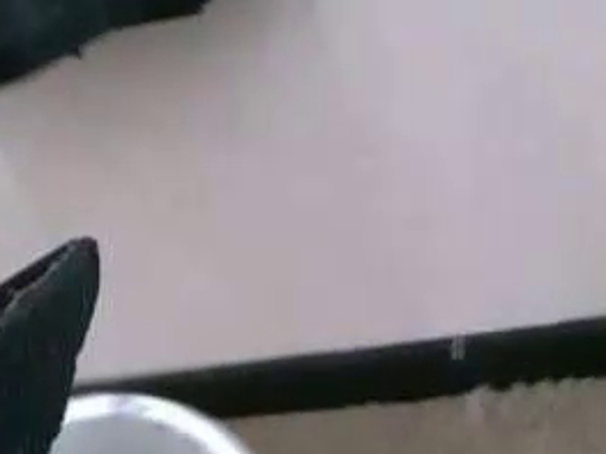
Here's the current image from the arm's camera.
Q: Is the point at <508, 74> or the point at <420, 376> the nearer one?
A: the point at <508, 74>
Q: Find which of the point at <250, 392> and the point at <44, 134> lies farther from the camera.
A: the point at <250, 392>
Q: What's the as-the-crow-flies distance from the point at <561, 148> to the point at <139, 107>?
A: ~31 cm
